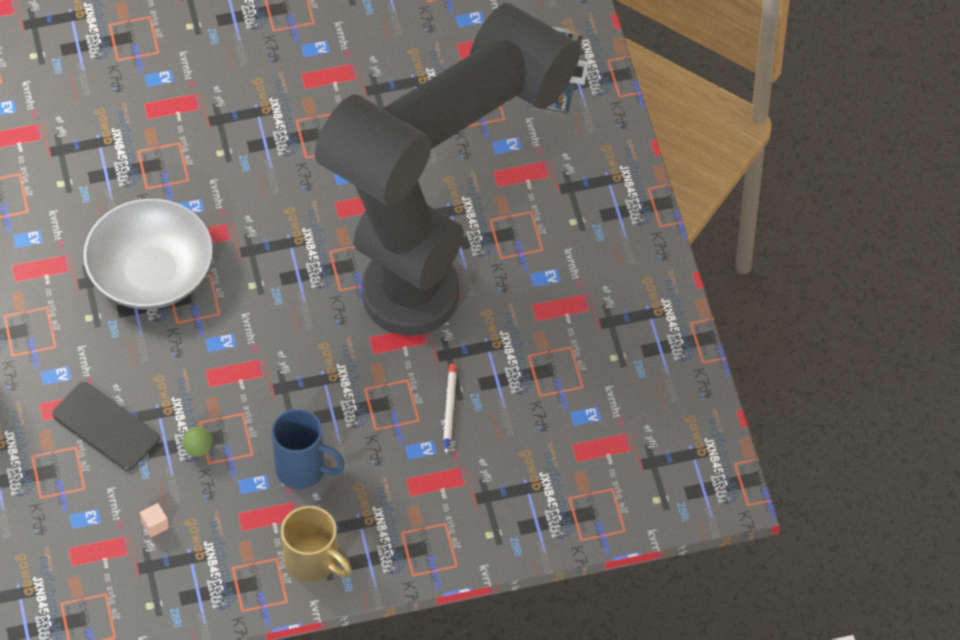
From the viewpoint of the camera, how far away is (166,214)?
5.421 m

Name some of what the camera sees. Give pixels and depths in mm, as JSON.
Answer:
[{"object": "ball", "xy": [197, 441], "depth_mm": 5202}, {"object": "bowl", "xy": [148, 253], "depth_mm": 5414}]

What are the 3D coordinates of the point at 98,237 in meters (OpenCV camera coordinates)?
(-0.561, -0.121, 5.396)

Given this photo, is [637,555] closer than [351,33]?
Yes

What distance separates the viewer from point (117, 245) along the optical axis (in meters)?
5.414

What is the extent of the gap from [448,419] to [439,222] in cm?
28.6

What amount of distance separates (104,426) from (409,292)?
47.8 cm

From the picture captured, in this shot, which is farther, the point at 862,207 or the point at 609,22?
the point at 862,207

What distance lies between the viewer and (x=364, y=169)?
490.8 centimetres

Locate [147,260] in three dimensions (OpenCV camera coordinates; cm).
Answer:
(-49.0, -8.8, 540.8)

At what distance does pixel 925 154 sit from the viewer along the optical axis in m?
6.621

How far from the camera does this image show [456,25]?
5.640 metres

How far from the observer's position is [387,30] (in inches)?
221.87

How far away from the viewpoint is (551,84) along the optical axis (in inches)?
202.02

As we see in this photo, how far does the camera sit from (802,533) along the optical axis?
6.208 meters

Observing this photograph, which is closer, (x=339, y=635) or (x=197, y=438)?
(x=197, y=438)

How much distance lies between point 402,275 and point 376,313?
0.122 m

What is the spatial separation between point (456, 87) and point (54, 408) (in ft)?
2.535
